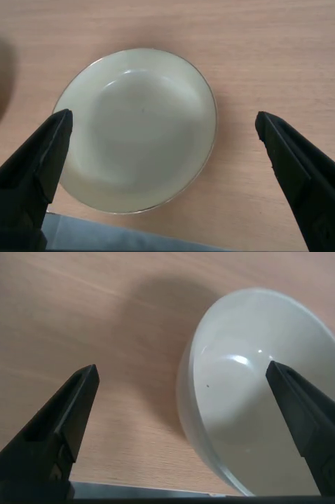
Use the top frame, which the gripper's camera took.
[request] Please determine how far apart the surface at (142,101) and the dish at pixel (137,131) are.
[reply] 0.028 metres
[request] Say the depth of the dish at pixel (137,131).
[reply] 0.191 metres
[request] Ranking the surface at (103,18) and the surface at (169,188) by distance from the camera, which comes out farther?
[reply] the surface at (103,18)
